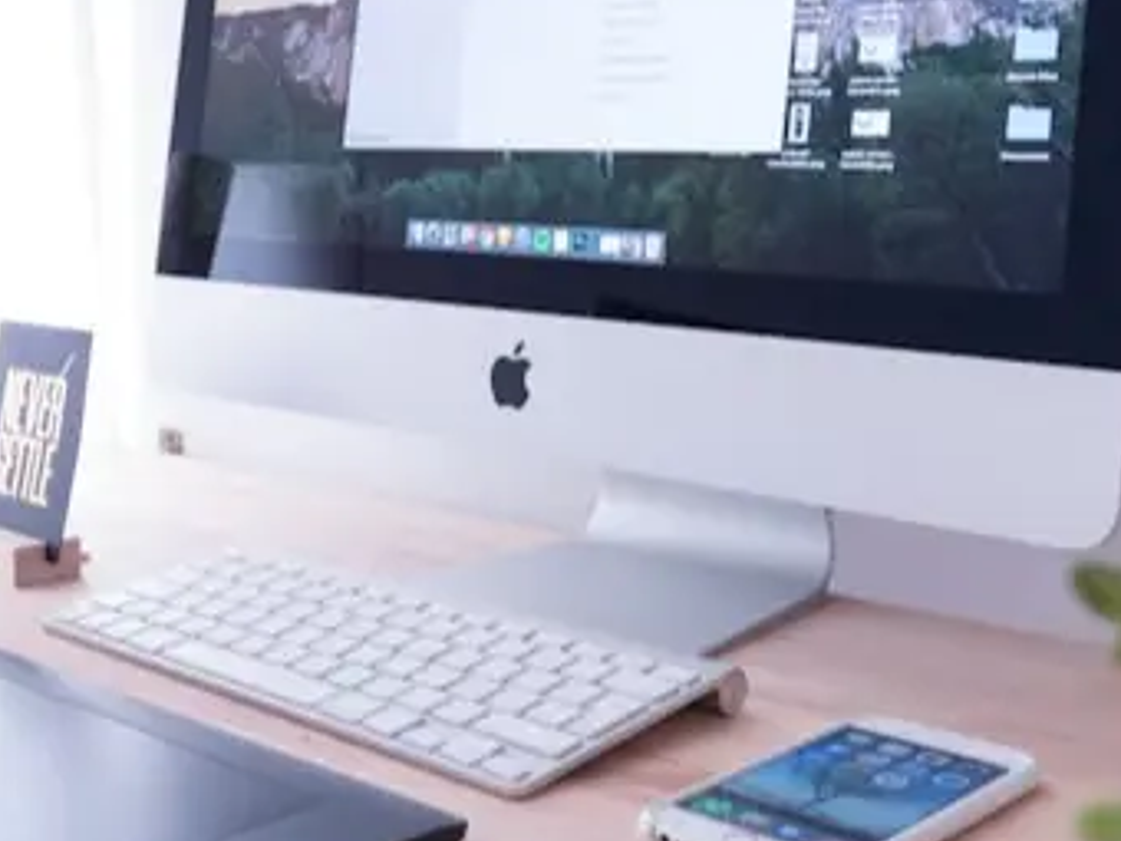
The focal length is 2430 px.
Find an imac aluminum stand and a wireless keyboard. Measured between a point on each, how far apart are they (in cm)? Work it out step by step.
Imac aluminum stand: at (667, 568), depth ≈ 102.7 cm
Wireless keyboard: at (397, 667), depth ≈ 88.1 cm
Difference in the image plane ≈ 12.0 cm
Depth difference = 102.7 − 88.1 = 14.6 cm
Straight-line distance = √(difference in the image plane² + depth difference²) = √(12.0² + 14.6²) = 18.9 cm
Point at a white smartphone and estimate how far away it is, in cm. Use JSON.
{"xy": [839, 809], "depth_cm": 76.4}
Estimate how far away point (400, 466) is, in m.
1.370
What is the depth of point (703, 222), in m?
0.944
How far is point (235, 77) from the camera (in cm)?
117.2
